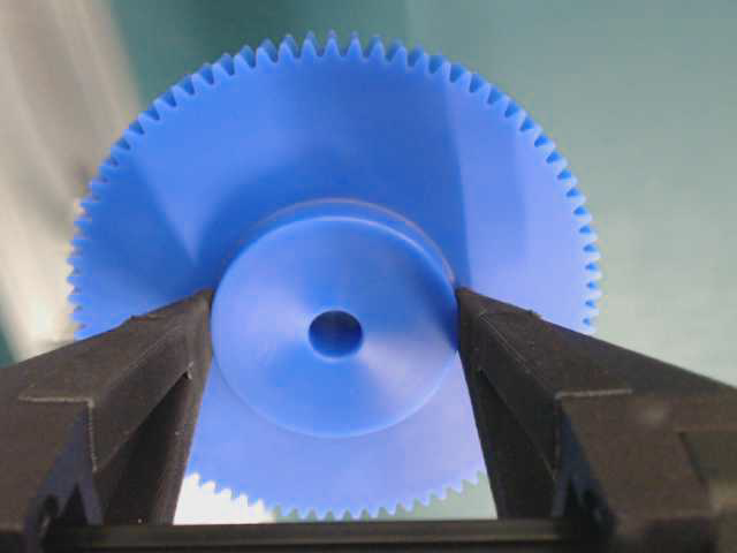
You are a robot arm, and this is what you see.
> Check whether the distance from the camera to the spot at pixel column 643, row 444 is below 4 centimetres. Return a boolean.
false
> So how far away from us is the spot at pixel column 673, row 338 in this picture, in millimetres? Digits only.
291
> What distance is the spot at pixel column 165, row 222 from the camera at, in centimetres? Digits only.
16.3
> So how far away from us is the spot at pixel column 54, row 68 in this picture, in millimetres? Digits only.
234
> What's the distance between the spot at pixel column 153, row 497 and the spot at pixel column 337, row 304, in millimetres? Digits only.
55
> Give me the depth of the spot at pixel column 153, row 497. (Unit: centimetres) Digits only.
12.8
